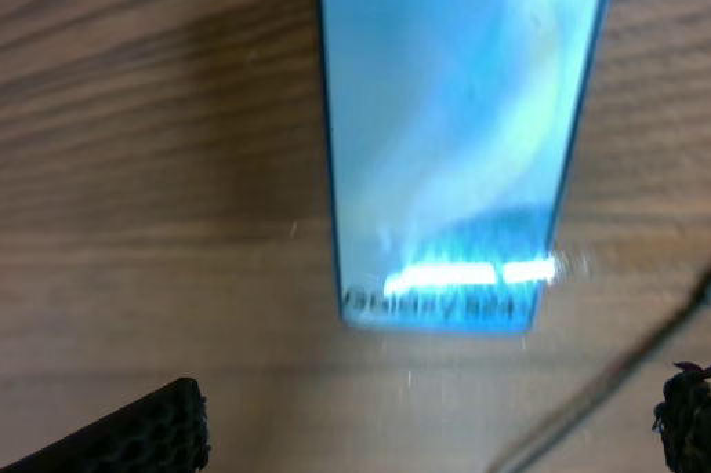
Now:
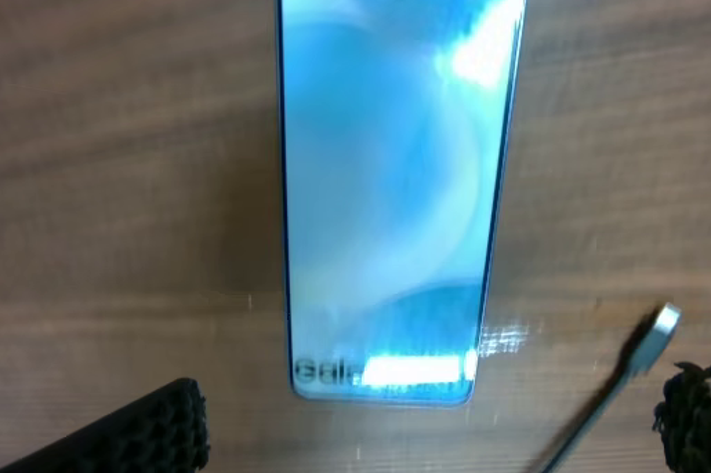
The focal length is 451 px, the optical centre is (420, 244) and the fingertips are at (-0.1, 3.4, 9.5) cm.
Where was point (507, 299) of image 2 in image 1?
[579, 225]
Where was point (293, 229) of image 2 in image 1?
[337, 150]
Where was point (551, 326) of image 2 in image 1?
[622, 254]
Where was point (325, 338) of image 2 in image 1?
[376, 267]
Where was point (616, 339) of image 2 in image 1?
[693, 269]
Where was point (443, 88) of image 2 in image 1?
out of view
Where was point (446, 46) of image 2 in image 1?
out of view
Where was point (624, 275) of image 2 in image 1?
out of view
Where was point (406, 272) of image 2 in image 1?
[467, 196]
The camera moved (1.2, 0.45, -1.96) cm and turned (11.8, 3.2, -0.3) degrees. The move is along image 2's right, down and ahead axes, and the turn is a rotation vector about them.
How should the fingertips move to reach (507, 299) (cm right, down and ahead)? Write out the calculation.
In image 1: (579, 225)
Lens distortion: small
Without the rotation = (579, 225) rotated by (-11.8, -3.2, 0.3) degrees = (553, 319)
Shift in x = 553 - 507 = 46 px
Pixels from centre = 553 - 420 = 133 px
Depth = (focal length * move right - pixels from centre * move ahead) / shift = (451 * 1.2 - 133 * (-1.96)) / 46 = (541.2 - (-260.68)) / 46 = 801.88 / 46 = 17.4 cm
Right of the camera = (x - centre x) * depth / focal length = (507 - 420) * 17.4 / 451 = 3.4 cm
Down from the camera = (y - centre y) * depth / focal length = (299 - 244) * 17.4 / 451 = 2.1 cm
From the fingertips = (right, down, depth) - fingertips = (3.4, 2.1, 17.4) - (-0.1, 3.4, 9.5) = (3.5, -1.3, 7.9) cm
Between the fingers? no
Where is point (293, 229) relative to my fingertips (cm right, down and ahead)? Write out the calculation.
In image 1: (337, 150)
Lens distortion: small
Without the rotation = (337, 150) rotated by (-11.8, -3.2, 0.3) degrees = (313, 243)
Shift in x = 313 - 293 = 20 px
Pixels from centre = 313 - 420 = -107 px
Depth = (focal length * move right - pixels from centre * move ahead) / shift = (451 * 1.2 - (-107) * (-1.96)) / 20 = (541.2 - 209.72) / 20 = 331.48 / 20 = 16.6 cm
Right of the camera = (x - centre x) * depth / focal length = (293 - 420) * 16.6 / 451 = -4.7 cm
Down from the camera = (y - centre y) * depth / focal length = (229 - 244) * 16.6 / 451 = -0.6 cm
From the fingertips = (right, down, depth) - fingertips = (-4.7, -0.6, 16.6) - (-0.1, 3.4, 9.5) = (-4.6, -4.0, 7.1) cm
Between the fingers? no
